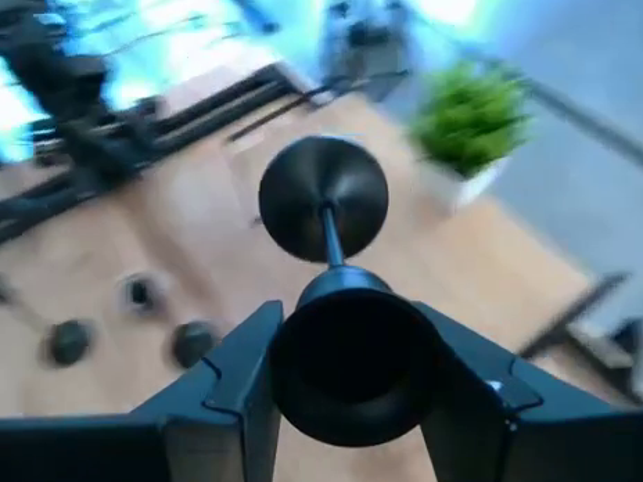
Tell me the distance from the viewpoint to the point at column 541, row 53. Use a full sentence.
From the lens, the point at column 541, row 53 is about 2.16 m away.
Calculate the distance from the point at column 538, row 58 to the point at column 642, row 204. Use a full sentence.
Taking depth into account, the point at column 538, row 58 and the point at column 642, row 204 are 0.90 m apart.
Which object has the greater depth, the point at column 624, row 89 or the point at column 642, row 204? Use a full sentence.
Between the point at column 624, row 89 and the point at column 642, row 204, the object deeper in the scene is the point at column 624, row 89.
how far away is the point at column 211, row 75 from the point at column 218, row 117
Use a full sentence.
In the real scene, the point at column 218, row 117 and the point at column 211, row 75 are separated by 0.13 m, point to point.
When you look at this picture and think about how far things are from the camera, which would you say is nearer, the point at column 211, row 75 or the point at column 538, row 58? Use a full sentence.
Between the point at column 211, row 75 and the point at column 538, row 58, the one that comes first in depth is the point at column 211, row 75.
